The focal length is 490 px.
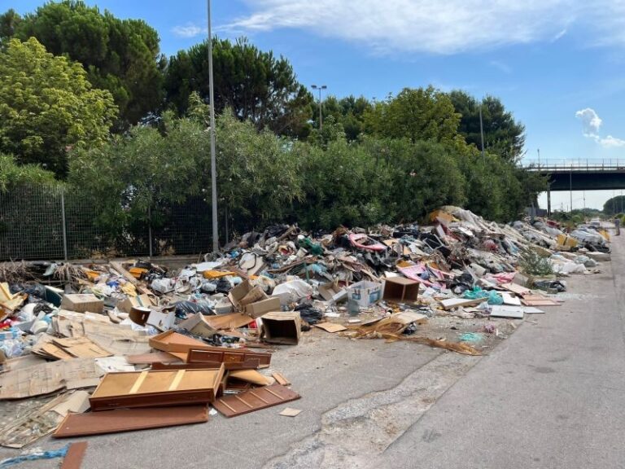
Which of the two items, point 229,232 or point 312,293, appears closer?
point 312,293

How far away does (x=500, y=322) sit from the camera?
8773mm

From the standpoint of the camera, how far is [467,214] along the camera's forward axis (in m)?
20.5

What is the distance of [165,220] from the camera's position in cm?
1436

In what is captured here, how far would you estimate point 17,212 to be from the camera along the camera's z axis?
12.7 m

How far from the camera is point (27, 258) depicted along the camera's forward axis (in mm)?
12727

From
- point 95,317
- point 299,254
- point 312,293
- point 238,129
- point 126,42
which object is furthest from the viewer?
point 126,42

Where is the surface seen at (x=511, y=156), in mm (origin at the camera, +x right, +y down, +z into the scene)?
(16191, -6324, 40188)

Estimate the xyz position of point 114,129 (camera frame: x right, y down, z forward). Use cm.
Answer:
(-1020, -542, 2542)

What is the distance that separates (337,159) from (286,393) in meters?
12.7

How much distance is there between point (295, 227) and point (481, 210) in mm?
14886

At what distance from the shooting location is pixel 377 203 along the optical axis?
1764 cm

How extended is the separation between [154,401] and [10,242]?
10278 mm

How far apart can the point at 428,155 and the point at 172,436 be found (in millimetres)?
18456

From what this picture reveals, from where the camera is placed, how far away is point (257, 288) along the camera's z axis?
9.01 metres

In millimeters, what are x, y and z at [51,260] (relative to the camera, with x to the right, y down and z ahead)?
(-6820, 670, 12914)

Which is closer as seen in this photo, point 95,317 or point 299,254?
point 95,317

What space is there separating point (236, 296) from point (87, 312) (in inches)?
98.3

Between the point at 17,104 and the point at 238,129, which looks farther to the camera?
the point at 17,104

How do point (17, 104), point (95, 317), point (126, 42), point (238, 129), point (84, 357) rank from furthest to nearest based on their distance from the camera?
point (126, 42), point (17, 104), point (238, 129), point (95, 317), point (84, 357)

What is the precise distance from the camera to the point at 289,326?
300 inches

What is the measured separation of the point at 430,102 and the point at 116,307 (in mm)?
24125

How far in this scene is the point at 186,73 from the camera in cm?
2694
